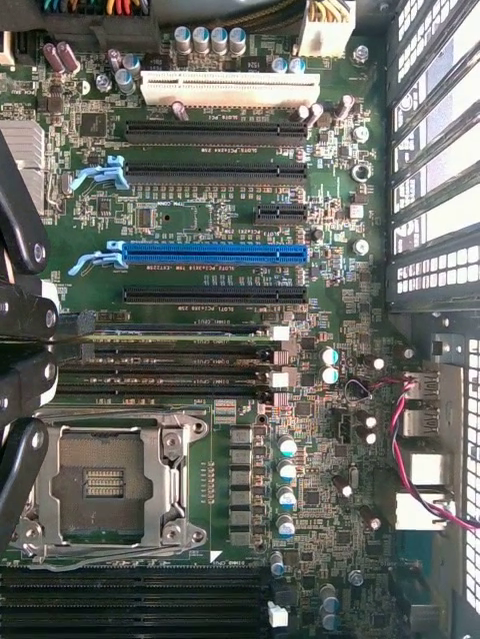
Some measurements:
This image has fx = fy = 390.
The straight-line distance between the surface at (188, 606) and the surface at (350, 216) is 22 cm.
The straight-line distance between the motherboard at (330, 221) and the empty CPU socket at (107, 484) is 18 cm.
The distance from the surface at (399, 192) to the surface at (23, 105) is 20 cm.
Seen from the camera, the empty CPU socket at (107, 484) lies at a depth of 20 cm.
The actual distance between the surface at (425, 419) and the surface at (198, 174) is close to 16 cm.
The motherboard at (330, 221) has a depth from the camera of 20 cm.
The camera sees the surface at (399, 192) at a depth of 19 cm.
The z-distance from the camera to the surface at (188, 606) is 20 cm.
